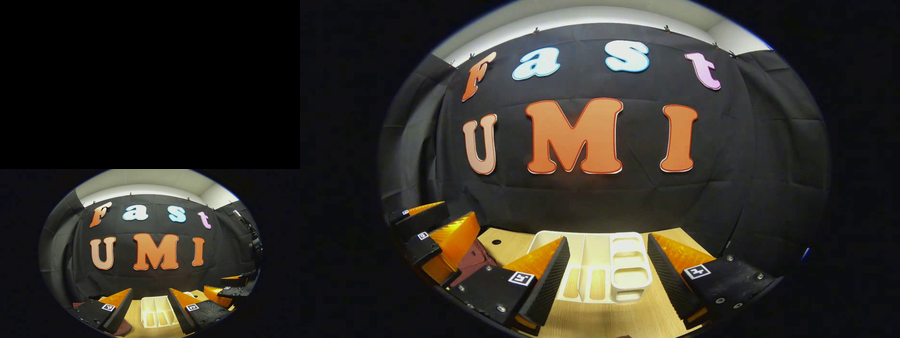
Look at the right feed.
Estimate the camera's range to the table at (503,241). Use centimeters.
60.8 cm

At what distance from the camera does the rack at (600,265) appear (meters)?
0.467 m

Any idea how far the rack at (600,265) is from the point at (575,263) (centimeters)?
9.5 cm

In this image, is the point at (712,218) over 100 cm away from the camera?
no

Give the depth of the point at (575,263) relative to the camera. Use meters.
0.479 m

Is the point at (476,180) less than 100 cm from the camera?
yes

